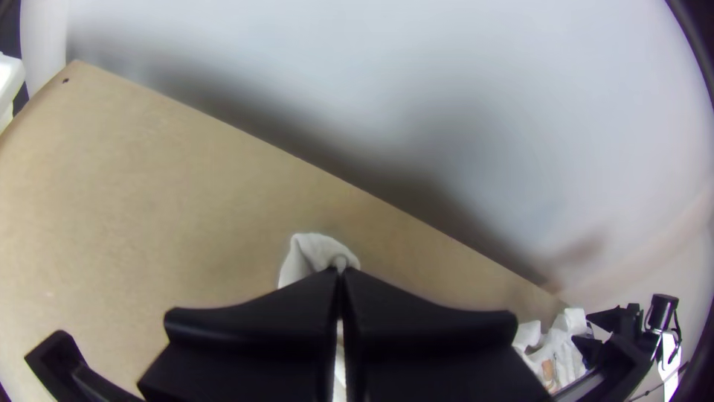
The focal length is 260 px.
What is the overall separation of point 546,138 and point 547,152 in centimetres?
3.1

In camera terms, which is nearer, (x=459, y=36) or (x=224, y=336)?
(x=224, y=336)

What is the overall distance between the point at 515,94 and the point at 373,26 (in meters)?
0.201

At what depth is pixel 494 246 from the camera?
1.740 ft

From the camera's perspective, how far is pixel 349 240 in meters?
0.167

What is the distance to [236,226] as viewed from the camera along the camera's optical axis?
0.132 metres

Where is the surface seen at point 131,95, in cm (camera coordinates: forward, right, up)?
(12.6, -14.9, 7.9)

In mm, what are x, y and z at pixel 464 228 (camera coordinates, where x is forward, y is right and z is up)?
(496, 264, -47)

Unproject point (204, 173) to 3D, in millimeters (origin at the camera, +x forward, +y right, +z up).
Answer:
(135, -79, 19)

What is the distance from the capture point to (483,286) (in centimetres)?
22.4

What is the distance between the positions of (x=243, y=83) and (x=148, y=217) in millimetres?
281

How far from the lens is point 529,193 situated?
38.0 centimetres

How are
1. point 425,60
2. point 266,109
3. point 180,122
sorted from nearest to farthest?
point 180,122
point 425,60
point 266,109

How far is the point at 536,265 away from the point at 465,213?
38.7 centimetres

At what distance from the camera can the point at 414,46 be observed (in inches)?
9.70

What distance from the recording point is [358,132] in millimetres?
361

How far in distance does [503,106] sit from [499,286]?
231mm

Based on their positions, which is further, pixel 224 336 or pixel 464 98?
pixel 464 98

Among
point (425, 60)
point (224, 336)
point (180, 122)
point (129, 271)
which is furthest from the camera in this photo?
point (425, 60)

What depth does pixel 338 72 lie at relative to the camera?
0.959ft

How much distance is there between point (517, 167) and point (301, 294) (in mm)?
419

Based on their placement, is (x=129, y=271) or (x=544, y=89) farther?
(x=544, y=89)

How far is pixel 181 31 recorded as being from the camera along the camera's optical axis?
252mm
